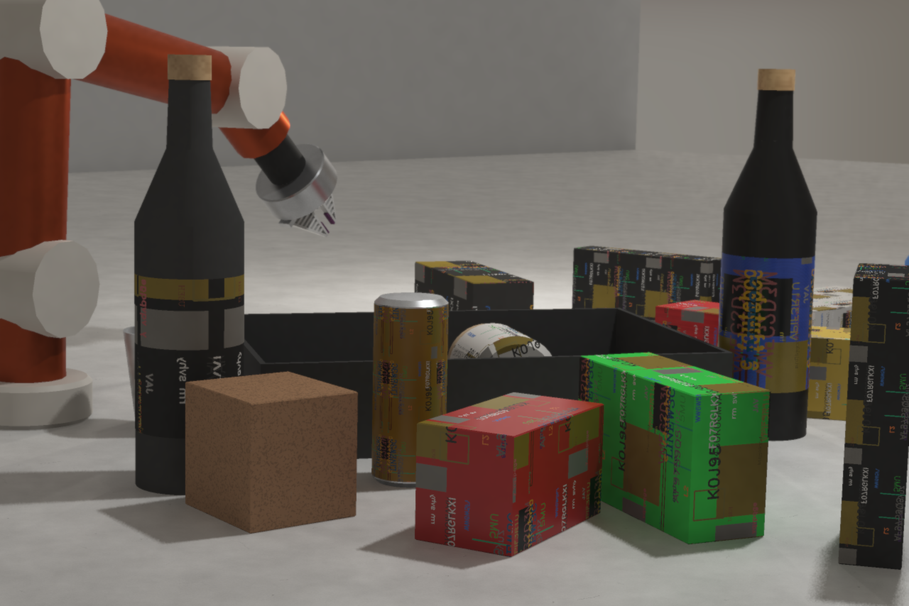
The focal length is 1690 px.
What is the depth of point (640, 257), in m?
1.968
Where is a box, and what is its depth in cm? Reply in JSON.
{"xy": [270, 450], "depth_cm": 107.4}
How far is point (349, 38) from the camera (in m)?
5.401
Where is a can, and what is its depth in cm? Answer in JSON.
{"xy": [406, 379], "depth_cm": 118.5}
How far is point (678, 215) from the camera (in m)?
3.610
